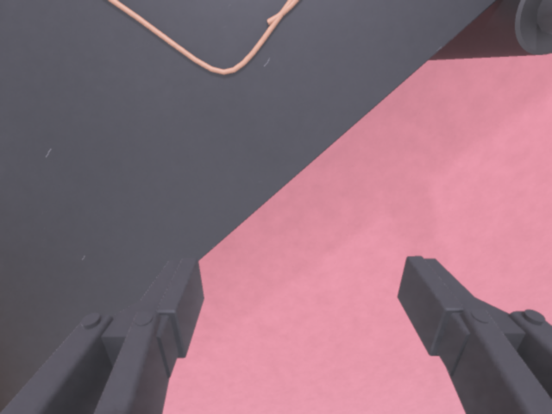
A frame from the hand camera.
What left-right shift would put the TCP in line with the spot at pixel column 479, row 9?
right: 9 inches

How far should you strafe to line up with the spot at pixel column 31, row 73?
left: 11 inches

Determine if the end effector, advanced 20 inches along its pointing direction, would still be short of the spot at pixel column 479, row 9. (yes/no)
no

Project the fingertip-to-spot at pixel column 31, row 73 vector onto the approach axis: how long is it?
11 inches

